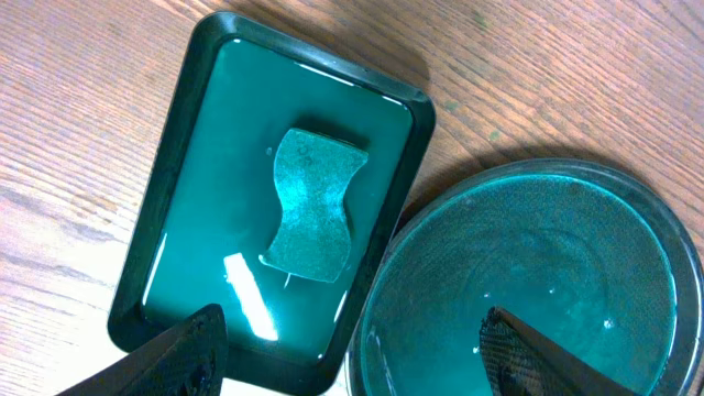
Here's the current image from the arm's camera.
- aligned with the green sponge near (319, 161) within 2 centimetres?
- No.
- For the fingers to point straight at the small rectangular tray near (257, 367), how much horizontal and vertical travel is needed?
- Shift 8.5 centimetres to the left and 20.3 centimetres down.
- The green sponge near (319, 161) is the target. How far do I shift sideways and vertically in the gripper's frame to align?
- To center the green sponge near (319, 161) on the tool axis, the gripper moves 2.7 centimetres to the left and 2.5 centimetres down.
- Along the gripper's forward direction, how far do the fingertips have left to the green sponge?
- Something like 19.4 centimetres.
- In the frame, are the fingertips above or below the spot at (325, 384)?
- The fingertips appear above the spot at (325, 384) in the frame.
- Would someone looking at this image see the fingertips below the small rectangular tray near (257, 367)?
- No.
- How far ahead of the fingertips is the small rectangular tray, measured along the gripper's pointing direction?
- Around 14.7 centimetres to go.
